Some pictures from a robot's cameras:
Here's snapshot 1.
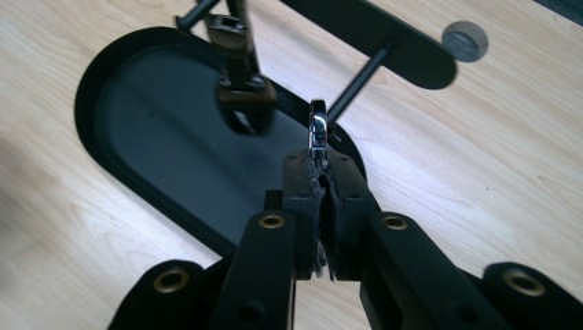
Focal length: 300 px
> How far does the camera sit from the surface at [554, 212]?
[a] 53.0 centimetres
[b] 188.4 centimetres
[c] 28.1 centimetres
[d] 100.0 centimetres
[c] 28.1 centimetres
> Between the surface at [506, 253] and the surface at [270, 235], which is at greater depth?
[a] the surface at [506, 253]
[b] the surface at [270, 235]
[a] the surface at [506, 253]
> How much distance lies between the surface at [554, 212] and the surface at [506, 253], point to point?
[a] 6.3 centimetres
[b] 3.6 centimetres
[a] 6.3 centimetres
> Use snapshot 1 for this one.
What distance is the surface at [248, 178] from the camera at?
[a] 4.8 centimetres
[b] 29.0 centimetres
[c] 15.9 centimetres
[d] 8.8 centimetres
[b] 29.0 centimetres
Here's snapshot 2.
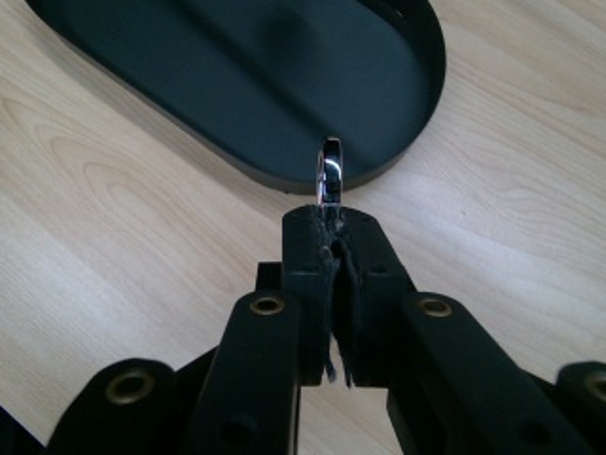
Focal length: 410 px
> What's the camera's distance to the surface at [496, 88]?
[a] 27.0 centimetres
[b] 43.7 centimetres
[a] 27.0 centimetres
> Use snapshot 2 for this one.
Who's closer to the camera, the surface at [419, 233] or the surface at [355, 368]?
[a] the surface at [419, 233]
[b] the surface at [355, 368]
[b] the surface at [355, 368]
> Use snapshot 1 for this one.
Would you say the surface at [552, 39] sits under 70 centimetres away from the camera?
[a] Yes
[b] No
[a] Yes
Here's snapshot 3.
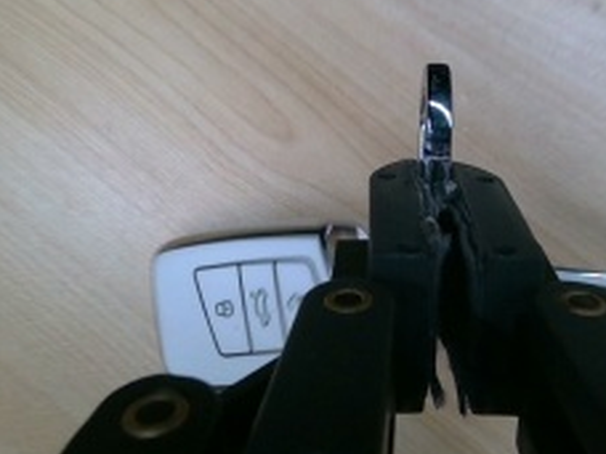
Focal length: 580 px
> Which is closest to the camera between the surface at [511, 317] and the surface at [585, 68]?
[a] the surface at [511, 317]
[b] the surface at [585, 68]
[a] the surface at [511, 317]
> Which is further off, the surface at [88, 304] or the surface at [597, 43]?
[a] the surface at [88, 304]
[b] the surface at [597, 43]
[a] the surface at [88, 304]
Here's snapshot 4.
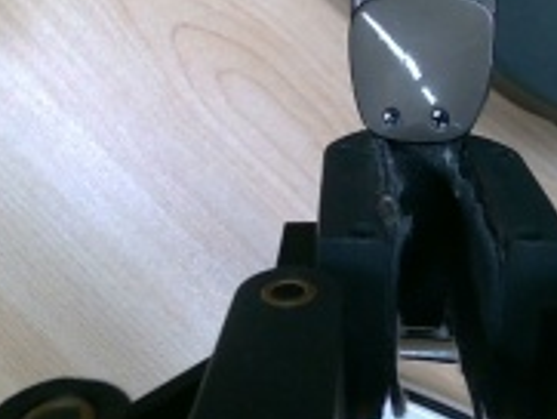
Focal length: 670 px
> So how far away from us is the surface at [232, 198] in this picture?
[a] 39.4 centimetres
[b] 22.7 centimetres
[b] 22.7 centimetres
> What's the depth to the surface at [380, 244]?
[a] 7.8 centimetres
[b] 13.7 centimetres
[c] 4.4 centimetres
[a] 7.8 centimetres
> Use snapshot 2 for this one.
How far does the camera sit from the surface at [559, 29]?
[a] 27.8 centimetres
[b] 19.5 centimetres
[a] 27.8 centimetres
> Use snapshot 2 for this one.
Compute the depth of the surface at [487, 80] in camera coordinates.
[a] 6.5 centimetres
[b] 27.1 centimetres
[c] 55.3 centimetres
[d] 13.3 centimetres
[b] 27.1 centimetres
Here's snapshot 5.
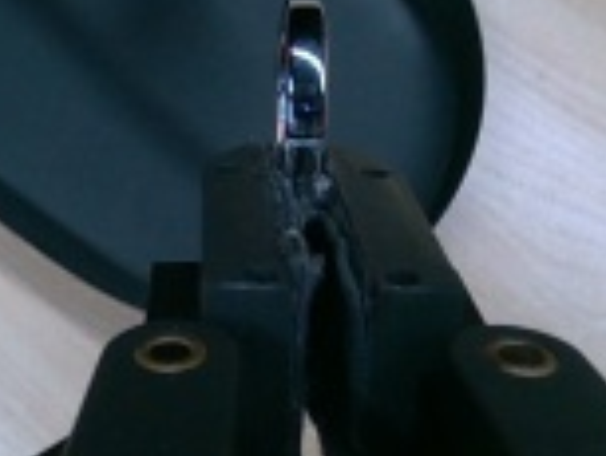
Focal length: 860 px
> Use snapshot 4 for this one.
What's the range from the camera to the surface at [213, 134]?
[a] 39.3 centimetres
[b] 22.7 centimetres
[b] 22.7 centimetres
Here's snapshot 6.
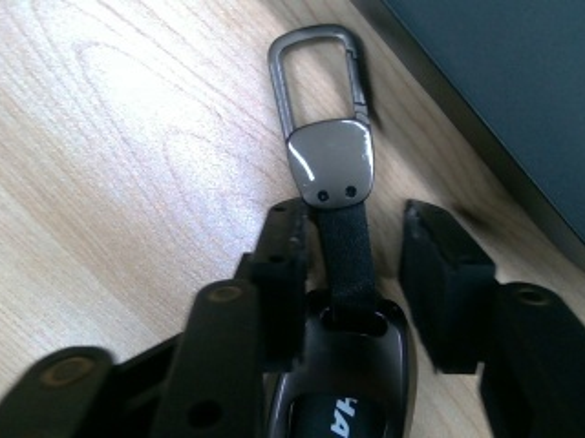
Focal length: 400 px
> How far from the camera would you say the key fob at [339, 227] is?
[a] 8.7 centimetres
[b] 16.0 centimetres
[a] 8.7 centimetres
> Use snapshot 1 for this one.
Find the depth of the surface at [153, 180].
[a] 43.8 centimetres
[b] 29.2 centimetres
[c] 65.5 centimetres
[b] 29.2 centimetres
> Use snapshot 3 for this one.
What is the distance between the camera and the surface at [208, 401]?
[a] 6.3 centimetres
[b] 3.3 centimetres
[a] 6.3 centimetres
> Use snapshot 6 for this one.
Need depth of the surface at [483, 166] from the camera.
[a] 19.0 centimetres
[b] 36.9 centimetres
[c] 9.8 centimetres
[c] 9.8 centimetres
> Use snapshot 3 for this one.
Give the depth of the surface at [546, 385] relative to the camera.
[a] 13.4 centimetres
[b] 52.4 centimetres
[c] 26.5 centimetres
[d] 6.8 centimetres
[d] 6.8 centimetres
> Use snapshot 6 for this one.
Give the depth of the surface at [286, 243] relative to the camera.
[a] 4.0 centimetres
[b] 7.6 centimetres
[b] 7.6 centimetres
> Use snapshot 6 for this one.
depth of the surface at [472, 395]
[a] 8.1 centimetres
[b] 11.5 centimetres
[b] 11.5 centimetres
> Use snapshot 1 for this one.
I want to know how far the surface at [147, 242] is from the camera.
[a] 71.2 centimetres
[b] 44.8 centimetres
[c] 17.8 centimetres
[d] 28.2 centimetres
[d] 28.2 centimetres
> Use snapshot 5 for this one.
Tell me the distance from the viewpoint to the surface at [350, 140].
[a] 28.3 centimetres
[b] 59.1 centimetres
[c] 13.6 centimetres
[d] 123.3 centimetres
[a] 28.3 centimetres
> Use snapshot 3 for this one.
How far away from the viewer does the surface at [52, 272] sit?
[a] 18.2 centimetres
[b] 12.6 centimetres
[a] 18.2 centimetres
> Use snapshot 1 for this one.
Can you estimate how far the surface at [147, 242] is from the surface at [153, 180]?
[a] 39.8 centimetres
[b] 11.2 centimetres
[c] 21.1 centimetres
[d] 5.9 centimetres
[d] 5.9 centimetres
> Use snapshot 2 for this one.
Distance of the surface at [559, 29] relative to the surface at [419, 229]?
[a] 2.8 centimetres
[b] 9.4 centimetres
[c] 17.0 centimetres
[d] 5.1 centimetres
[c] 17.0 centimetres
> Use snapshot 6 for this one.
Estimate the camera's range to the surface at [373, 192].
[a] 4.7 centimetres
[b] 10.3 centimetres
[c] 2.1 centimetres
[b] 10.3 centimetres
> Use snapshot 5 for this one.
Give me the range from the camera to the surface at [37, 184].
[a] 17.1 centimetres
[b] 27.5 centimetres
[b] 27.5 centimetres
